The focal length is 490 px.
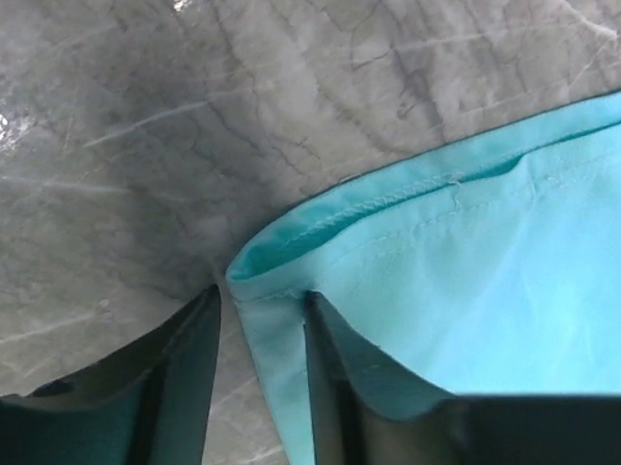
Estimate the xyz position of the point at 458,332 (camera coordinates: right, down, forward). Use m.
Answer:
(0.056, 0.038, 0.190)

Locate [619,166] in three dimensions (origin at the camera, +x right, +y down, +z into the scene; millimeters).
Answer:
(111, -24, 182)

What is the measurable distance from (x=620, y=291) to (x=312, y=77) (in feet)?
0.58

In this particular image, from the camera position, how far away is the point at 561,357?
230mm

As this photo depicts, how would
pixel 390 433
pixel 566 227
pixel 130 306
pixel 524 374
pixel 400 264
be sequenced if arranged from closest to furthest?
pixel 390 433 → pixel 130 306 → pixel 400 264 → pixel 566 227 → pixel 524 374

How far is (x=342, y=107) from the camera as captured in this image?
13.5 cm

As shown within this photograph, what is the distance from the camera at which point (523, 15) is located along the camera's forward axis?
0.14m

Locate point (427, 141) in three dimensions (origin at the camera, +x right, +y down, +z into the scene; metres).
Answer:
(0.035, -0.027, 0.150)

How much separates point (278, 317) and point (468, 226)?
7.0 centimetres

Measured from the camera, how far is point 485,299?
0.19m

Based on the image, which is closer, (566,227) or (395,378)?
(395,378)

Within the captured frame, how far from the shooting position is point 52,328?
0.14 m

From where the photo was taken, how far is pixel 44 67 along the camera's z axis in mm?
105

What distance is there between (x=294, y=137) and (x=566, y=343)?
0.17 metres

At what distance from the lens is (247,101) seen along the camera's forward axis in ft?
0.41

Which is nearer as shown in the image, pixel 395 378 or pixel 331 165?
pixel 395 378

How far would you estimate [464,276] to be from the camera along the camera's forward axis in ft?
0.58

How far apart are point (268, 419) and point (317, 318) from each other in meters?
0.09

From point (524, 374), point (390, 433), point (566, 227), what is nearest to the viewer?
point (390, 433)

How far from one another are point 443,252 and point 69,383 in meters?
0.13

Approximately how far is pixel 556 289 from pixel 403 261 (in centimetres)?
8.3

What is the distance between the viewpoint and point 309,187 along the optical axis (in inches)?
5.64

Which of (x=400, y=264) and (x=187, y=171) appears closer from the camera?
(x=187, y=171)
